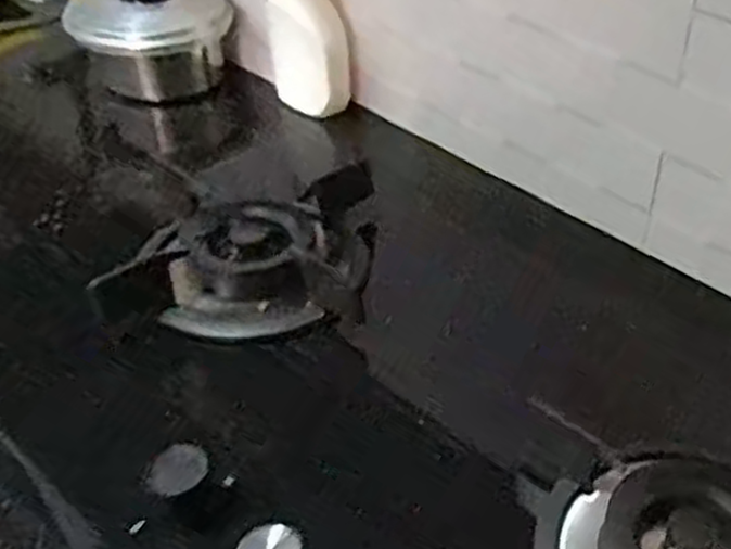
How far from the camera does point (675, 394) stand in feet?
2.062

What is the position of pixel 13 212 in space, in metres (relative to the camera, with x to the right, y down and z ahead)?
(-0.575, -0.093, 1.572)

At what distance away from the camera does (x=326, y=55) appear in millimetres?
991

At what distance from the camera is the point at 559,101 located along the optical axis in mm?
826

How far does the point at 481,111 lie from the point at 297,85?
22.4 centimetres

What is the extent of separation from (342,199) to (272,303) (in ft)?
0.470

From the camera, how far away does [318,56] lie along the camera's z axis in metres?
0.992

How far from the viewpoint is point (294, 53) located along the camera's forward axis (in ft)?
3.291

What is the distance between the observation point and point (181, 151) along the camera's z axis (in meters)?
1.098

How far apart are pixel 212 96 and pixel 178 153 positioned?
8.1 cm

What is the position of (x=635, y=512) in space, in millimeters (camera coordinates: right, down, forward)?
(171, 151, 489)

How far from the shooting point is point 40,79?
5.081 feet

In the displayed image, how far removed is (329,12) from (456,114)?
179 millimetres

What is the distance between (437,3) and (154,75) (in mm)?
354

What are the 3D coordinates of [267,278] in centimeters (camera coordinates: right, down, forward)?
(-7.6, 0.6, 72.2)

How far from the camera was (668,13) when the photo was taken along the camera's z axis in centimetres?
65.7

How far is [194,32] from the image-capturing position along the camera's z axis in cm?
105.8
